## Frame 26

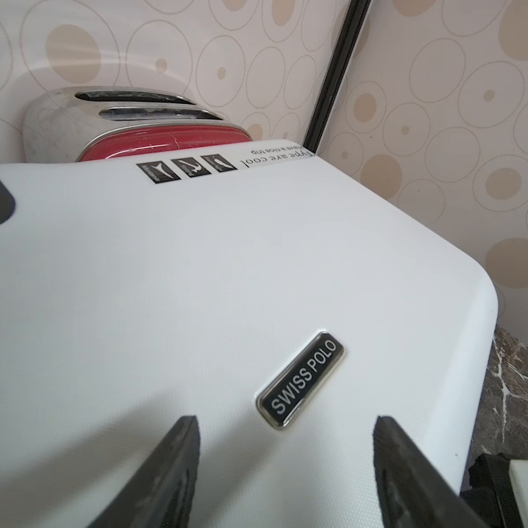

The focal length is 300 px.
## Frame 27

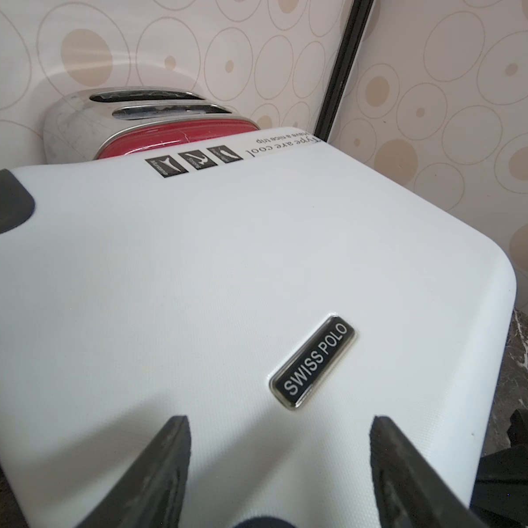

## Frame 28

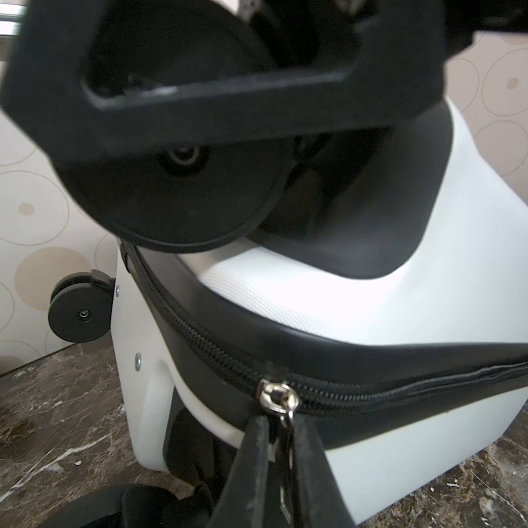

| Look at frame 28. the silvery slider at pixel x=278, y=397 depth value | 10 cm |
